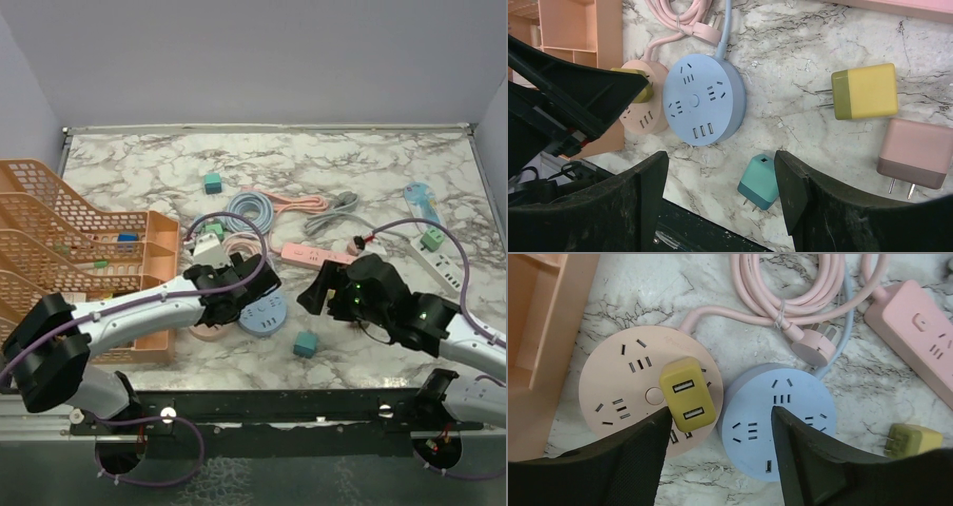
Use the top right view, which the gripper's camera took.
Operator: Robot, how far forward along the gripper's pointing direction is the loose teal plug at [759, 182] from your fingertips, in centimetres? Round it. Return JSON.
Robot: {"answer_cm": 3}
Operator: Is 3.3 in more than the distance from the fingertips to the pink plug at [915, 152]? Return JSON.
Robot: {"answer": false}
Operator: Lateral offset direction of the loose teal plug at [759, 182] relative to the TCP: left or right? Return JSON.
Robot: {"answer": "right"}
